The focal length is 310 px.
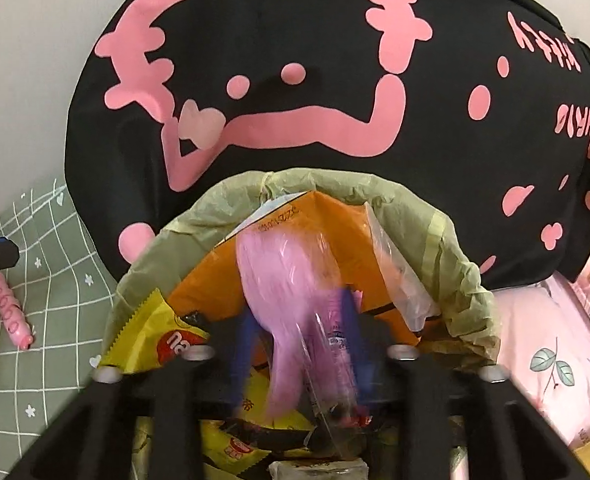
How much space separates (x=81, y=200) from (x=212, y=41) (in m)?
0.190

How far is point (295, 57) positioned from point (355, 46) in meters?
0.052

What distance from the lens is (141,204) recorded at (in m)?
0.248

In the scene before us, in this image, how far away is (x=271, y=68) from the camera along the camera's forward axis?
21.1 cm

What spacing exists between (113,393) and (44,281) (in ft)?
1.167

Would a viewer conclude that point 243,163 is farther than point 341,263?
Yes

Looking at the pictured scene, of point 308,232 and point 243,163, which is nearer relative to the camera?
point 308,232

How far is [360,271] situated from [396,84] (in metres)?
0.178

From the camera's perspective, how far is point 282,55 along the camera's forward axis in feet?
0.683

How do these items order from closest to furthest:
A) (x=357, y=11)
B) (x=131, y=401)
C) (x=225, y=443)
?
(x=131, y=401) → (x=225, y=443) → (x=357, y=11)

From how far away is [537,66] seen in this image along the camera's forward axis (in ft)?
0.914

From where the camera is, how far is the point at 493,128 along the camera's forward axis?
0.296 metres

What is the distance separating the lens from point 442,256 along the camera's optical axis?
0.160 m

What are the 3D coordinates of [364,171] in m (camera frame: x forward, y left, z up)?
(0.269, -0.063, 0.062)

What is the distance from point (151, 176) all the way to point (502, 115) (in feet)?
1.320

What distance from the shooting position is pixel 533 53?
0.894ft

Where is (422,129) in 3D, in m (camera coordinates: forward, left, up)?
(0.264, -0.123, 0.105)

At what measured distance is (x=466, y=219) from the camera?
1.244ft

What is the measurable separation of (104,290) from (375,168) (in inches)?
12.26

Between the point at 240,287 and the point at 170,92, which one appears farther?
the point at 170,92

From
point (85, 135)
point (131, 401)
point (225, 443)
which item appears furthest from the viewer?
point (85, 135)

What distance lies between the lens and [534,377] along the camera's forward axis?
0.351 metres

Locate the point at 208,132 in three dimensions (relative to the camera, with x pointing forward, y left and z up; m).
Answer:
(0.236, 0.072, 0.088)
